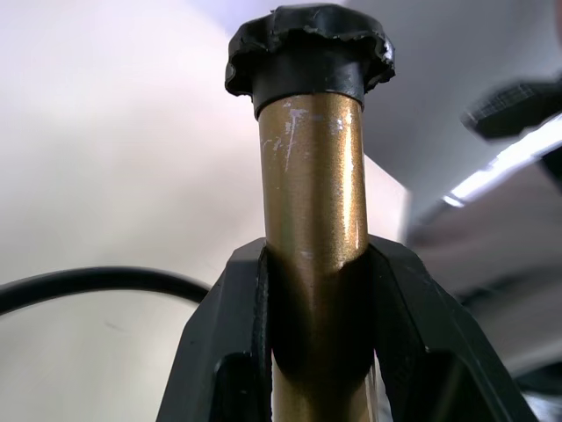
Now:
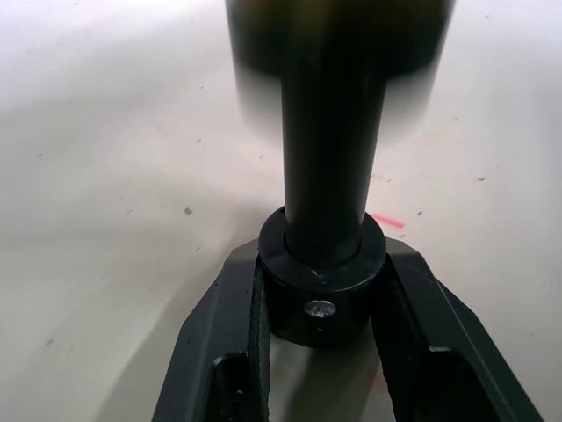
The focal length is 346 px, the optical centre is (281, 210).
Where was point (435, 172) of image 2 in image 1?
hidden
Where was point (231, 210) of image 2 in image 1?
hidden
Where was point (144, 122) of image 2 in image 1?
[138, 248]
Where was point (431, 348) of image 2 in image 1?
on the gripper
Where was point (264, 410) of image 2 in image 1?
on the gripper
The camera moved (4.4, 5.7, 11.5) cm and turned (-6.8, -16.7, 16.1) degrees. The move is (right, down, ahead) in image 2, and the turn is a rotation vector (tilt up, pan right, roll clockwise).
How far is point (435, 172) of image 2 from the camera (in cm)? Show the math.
In image 1: hidden, so can't triangulate
Estimated depth ~ 14.3 cm
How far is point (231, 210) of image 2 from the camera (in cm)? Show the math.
In image 1: hidden, so can't triangulate
Estimated depth ~ 12.2 cm
